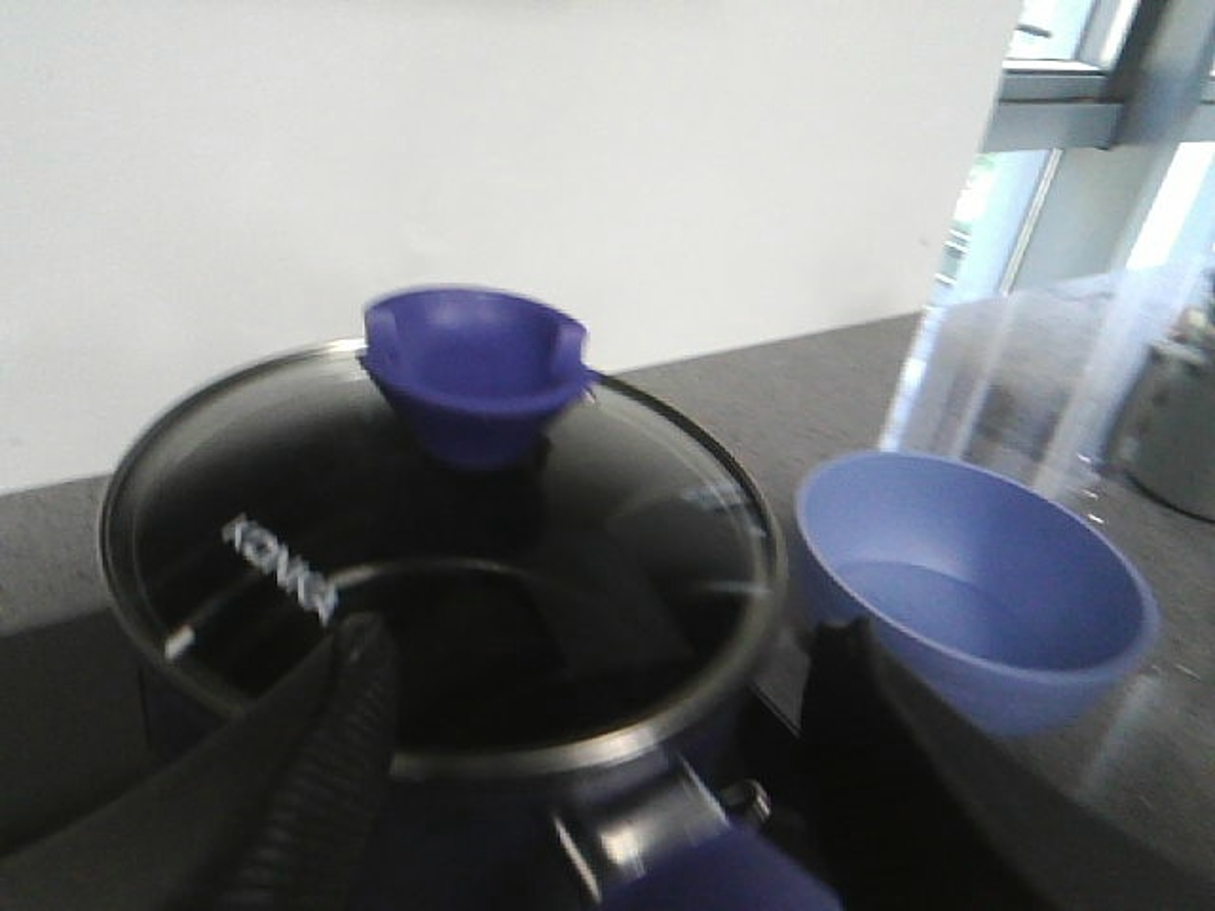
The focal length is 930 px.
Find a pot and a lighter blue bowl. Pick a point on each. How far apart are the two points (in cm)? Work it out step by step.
Pot: pixel (576, 587), depth ≈ 21.7 cm
Lighter blue bowl: pixel (980, 583), depth ≈ 46.0 cm
Difference in the image plane ≈ 19.4 cm
Depth difference = 46.0 − 21.7 = 24.3 cm
Straight-line distance = √(difference in the image plane² + depth difference²) = √(19.4² + 24.3²) = 31.1 cm
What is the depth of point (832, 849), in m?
0.104
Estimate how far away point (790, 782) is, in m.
0.364
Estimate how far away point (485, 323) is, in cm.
24.4
